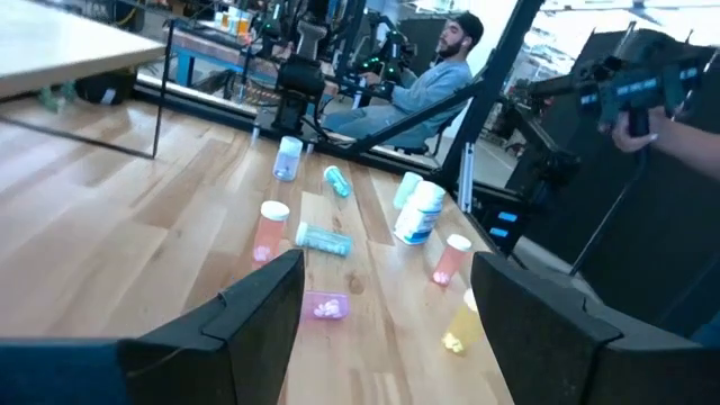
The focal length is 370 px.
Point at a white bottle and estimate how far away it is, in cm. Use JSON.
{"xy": [421, 212], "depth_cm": 49.8}
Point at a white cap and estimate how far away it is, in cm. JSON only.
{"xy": [273, 209], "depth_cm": 34.9}
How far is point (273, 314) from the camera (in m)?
0.077
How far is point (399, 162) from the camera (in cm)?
81.8
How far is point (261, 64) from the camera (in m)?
1.699
